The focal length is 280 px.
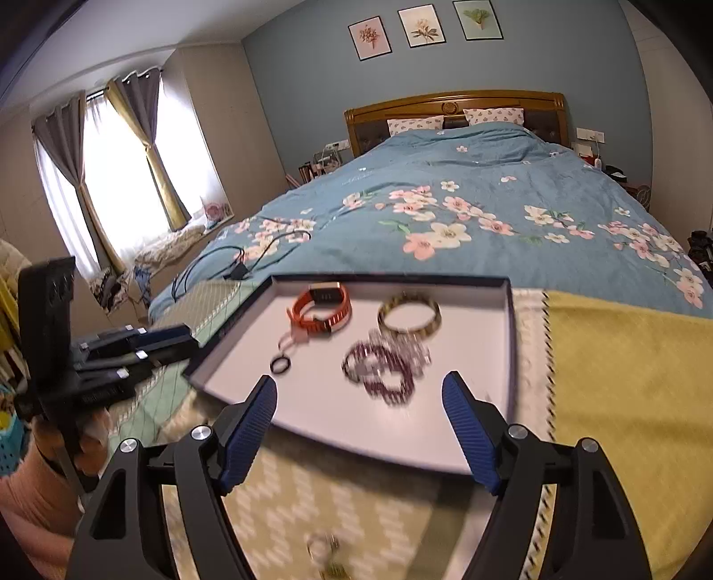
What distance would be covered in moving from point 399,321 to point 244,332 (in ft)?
0.630

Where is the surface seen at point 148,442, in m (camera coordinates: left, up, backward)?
(0.232, -0.148, -0.210)

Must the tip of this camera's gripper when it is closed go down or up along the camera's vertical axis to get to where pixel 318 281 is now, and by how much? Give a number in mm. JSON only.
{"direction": "up", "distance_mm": 70}

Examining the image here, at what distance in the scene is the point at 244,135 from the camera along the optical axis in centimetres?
213.0

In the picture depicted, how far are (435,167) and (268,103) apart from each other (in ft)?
7.724

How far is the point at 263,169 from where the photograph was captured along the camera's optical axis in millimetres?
2443

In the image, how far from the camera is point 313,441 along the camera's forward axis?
0.170 meters

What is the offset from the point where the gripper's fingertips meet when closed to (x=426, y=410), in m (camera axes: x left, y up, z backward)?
(-0.050, -0.039, -0.060)

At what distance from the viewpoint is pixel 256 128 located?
2230mm

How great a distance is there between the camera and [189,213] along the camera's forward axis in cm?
212.1

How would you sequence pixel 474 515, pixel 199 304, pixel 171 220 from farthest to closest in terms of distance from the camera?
pixel 171 220
pixel 199 304
pixel 474 515

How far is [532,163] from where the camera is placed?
3.259 feet

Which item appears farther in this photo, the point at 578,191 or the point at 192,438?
the point at 578,191

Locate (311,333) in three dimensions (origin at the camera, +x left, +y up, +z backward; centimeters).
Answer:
(4.9, -2.6, -28.9)

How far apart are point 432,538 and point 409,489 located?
38 mm

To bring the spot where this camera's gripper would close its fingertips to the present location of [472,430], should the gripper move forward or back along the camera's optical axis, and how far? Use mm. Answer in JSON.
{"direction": "back", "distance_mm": 47}

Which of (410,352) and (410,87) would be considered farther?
(410,87)

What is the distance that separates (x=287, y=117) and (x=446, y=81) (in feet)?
5.222

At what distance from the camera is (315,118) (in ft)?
6.994

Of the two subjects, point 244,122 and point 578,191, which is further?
point 244,122

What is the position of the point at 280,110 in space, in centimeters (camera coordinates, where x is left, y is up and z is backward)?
(79.8, 202.8, -218.5)

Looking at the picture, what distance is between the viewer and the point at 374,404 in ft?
0.672

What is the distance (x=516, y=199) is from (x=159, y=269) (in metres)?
2.266

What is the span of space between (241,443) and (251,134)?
9.713ft

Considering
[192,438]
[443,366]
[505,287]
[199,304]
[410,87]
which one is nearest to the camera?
[192,438]

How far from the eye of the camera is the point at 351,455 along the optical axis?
0.162m

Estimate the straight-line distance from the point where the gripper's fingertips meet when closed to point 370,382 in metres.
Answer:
0.095
